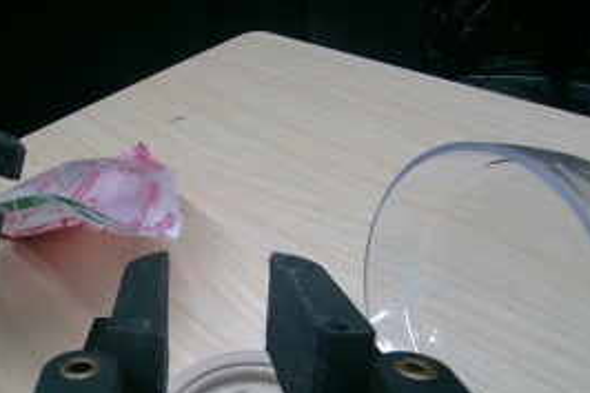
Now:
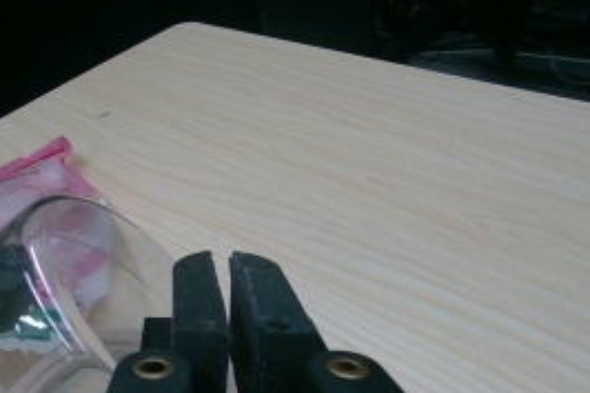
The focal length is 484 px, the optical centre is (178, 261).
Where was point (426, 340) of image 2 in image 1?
[530, 377]
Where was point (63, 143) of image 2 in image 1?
[141, 150]
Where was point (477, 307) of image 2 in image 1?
[583, 347]
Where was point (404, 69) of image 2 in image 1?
[488, 96]
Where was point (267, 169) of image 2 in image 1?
[351, 188]
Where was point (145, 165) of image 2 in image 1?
[224, 173]
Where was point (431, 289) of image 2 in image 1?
[531, 325]
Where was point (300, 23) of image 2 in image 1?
[350, 37]
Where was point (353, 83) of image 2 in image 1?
[435, 106]
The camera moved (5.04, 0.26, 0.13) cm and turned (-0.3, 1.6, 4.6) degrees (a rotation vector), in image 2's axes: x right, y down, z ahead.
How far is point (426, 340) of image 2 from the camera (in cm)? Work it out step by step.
Same point in image 1: (530, 377)
Lens distortion: small
With the camera's turn undone = (530, 377) rotated by (0.3, -1.6, -4.6) degrees = (517, 345)
Parallax in x = 517 - 426 = 91 px
Pixels from centre = 517 - 178 = 339 px
Depth = (focal length × move right - pixels from centre × move ahead) / parallax = (484 × 5.04 - 339 × 0.13) / 91 = (2439.36 - 44.07) / 91 = 2395.29 / 91 = 26.3 cm
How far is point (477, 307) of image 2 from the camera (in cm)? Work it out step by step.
Same point in image 1: (583, 347)
Lens distortion: small
With the camera's turn undone = (583, 347) rotated by (0.3, -1.6, -4.6) degrees = (566, 311)
Parallax in x = 566 - 477 = 89 px
Pixels from centre = 566 - 178 = 388 px
Depth = (focal length × move right - pixels from centre × move ahead) / parallax = (484 × 5.04 - 388 × 0.13) / 89 = (2439.36 - 50.44) / 89 = 2388.92 / 89 = 26.8 cm
